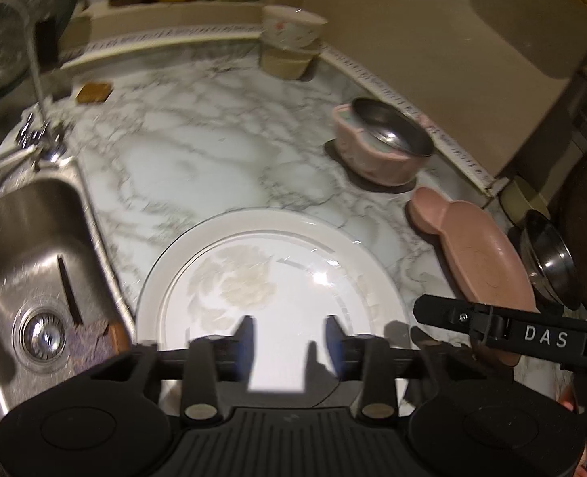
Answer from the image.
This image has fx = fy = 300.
### Measure the straight-line distance from the floral white plate seen at (277, 264) to the desk seen at (212, 143).
[a] 0.057 m [b] 0.182 m [c] 0.102 m [d] 0.325 m
[b]

### Work out how far the desk seen at (212, 143) is from the camera's viewpoint.
[a] 0.343 m [b] 0.636 m [c] 1.177 m
[a]

### What is the depth value of the floral white plate seen at (277, 264)?
[a] 0.255 m [b] 0.515 m
[a]

### Length of the straight line joining point (96, 134) and point (424, 15)?
[a] 0.238 m [b] 0.486 m
[b]

### Please determine how far apart point (193, 89) and point (200, 190) are.
[a] 0.217 m [b] 0.435 m
[a]

### Relative to the camera, is point (96, 134) nearer than point (436, 201)?
[a] Yes [b] No
[a]

### Let me know the depth of point (466, 133).
[a] 0.195 m [b] 0.101 m [c] 0.723 m [d] 0.375 m
[d]

### I'd like the distance from the camera to point (200, 190).
[a] 0.425 m [b] 0.296 m
[b]

